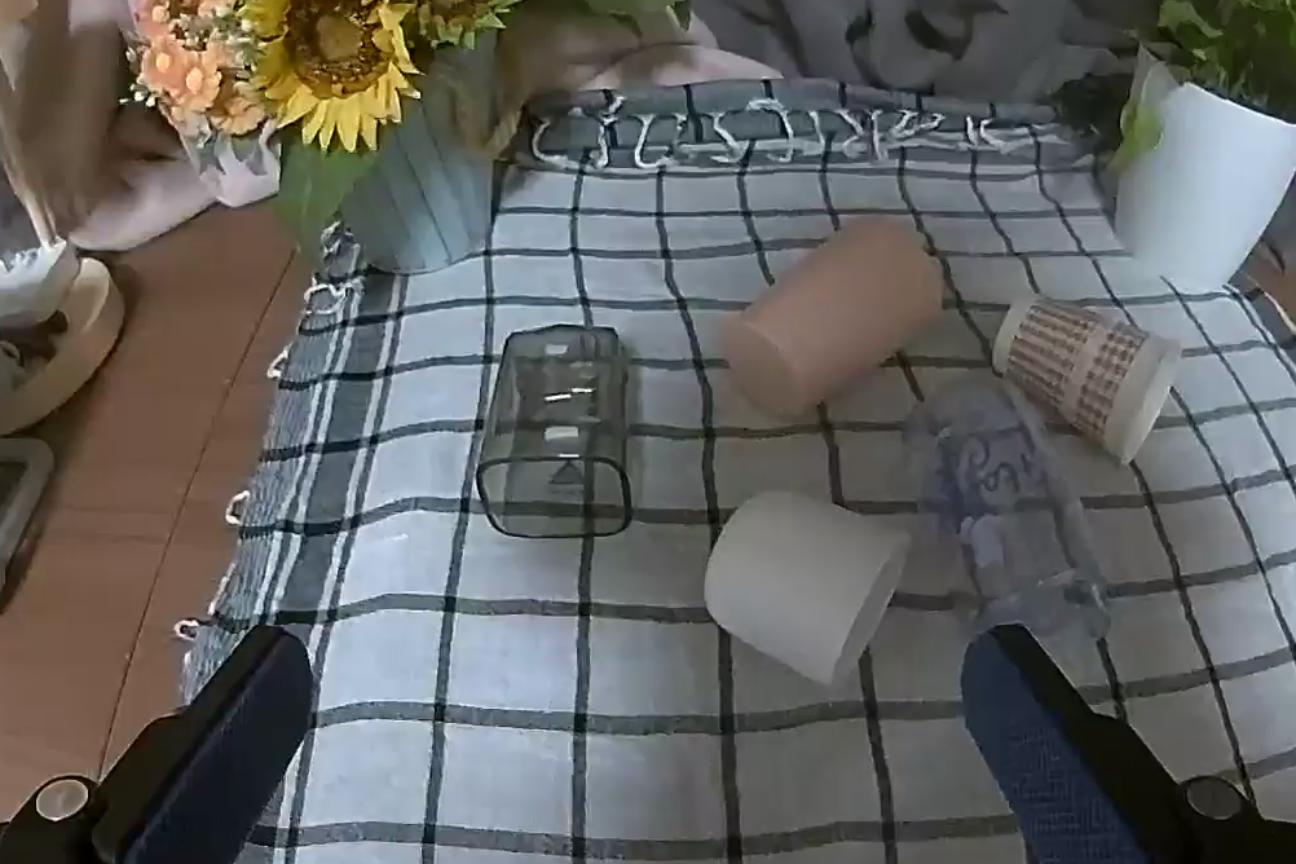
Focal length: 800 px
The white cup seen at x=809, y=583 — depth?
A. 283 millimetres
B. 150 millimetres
A
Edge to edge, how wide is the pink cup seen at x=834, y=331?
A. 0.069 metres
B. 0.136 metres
A
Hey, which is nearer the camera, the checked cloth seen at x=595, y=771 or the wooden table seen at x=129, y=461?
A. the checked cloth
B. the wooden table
A
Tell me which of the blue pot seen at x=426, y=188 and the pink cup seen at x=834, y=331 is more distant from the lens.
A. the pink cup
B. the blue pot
B
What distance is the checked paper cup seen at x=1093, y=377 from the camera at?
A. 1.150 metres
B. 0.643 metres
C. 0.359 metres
C
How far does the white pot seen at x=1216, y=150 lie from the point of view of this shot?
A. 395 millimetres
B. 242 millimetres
A
